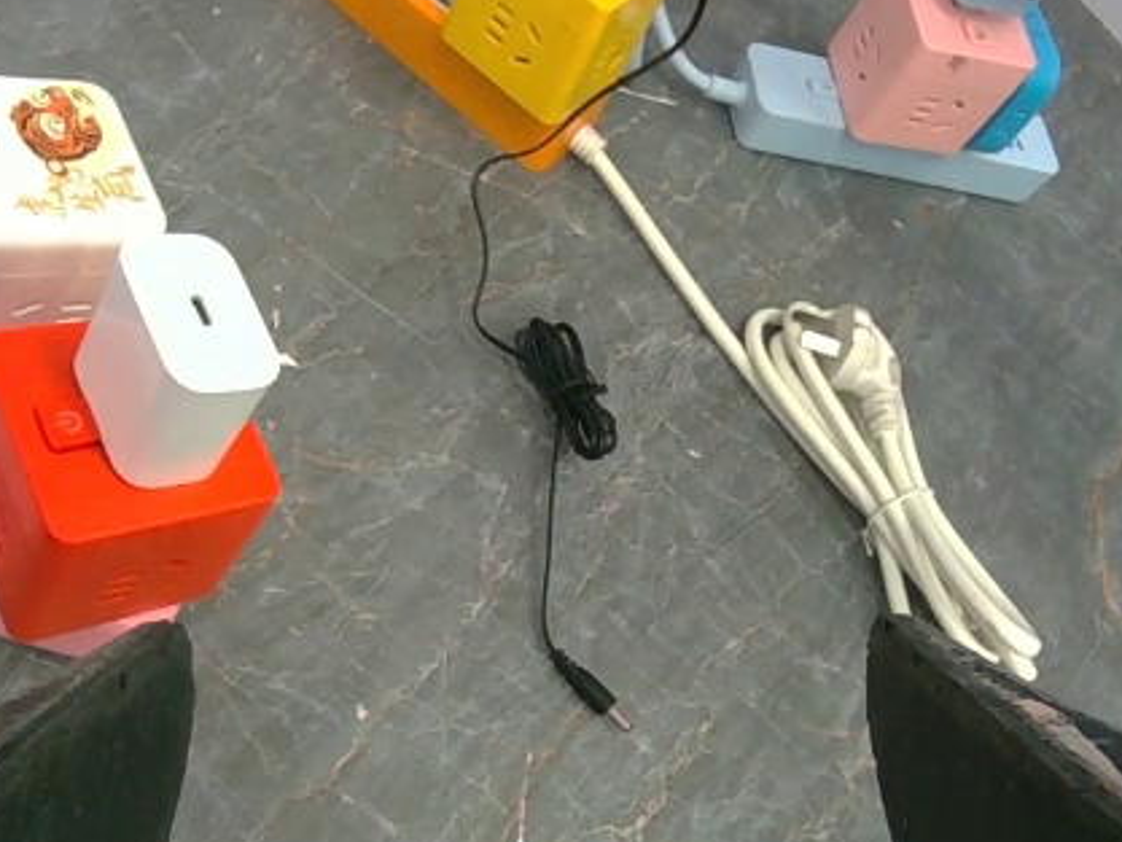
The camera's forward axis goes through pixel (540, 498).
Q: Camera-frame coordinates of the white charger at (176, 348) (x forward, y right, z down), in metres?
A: 0.247, -0.078, -0.032
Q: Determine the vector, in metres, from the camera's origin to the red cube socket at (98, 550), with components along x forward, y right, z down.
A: 0.268, -0.102, 0.012
